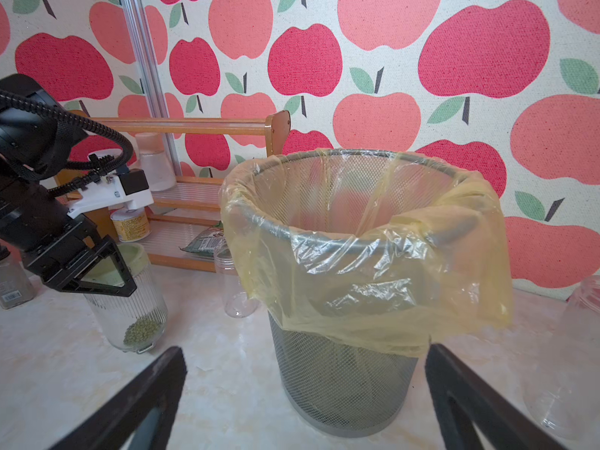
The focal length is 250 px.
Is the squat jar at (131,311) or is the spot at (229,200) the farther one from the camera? squat jar at (131,311)
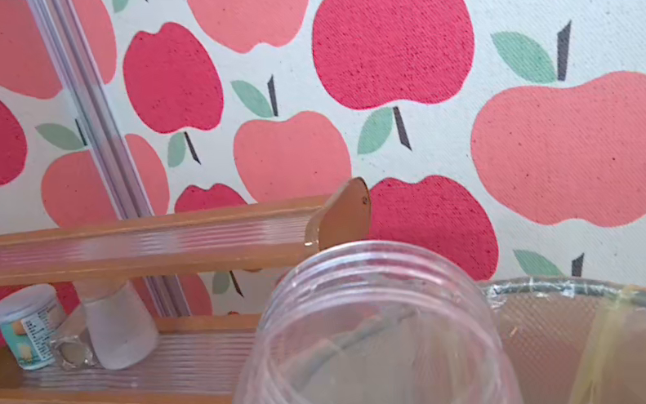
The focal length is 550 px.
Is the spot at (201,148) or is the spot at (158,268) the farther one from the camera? spot at (201,148)
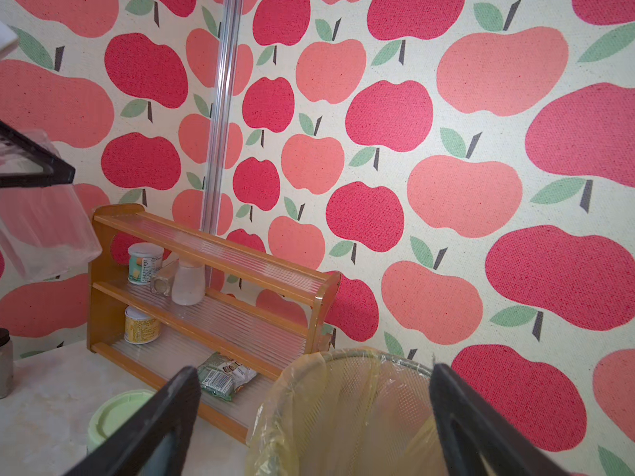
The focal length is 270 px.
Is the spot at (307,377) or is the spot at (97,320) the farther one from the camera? spot at (97,320)
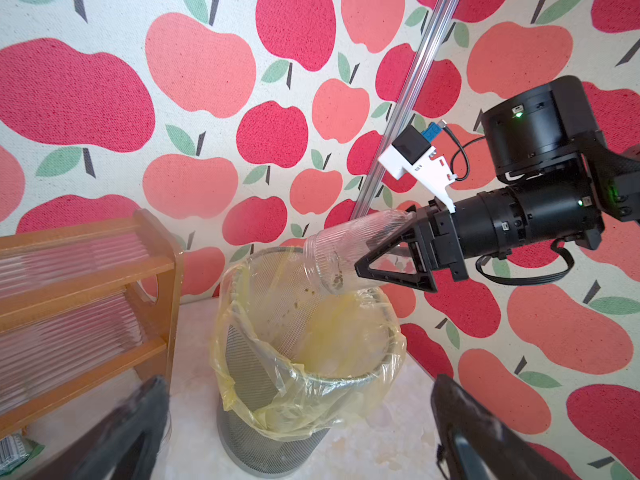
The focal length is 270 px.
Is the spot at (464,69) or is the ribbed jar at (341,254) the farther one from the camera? spot at (464,69)
